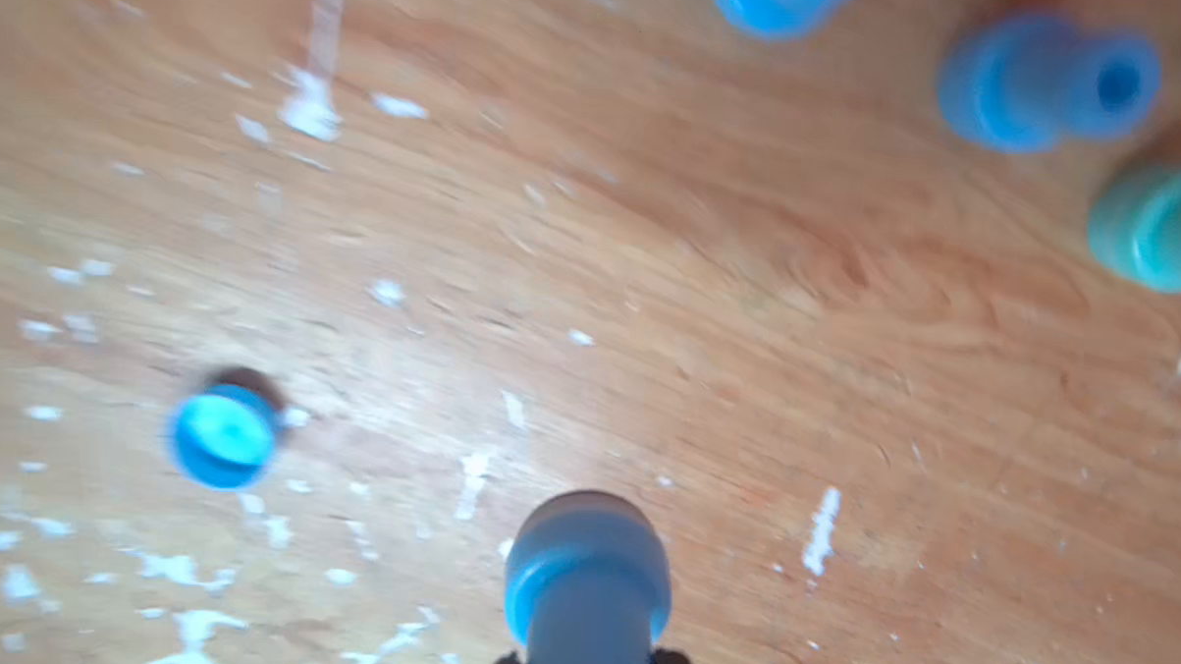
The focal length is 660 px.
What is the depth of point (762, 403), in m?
0.18
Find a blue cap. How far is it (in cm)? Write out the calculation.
Location: (223, 435)
Endpoints: (176, 412), (270, 459)
Size in pixels = sqrt((270 - 176)**2 + (459 - 412)**2) = 105 px
True size ~ 2.7 cm
Depth = focal length * true size / size in pixels = 660 * 2.7 / 105 = 17.0 cm
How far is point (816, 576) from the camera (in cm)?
19.9
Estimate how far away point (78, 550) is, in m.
0.19
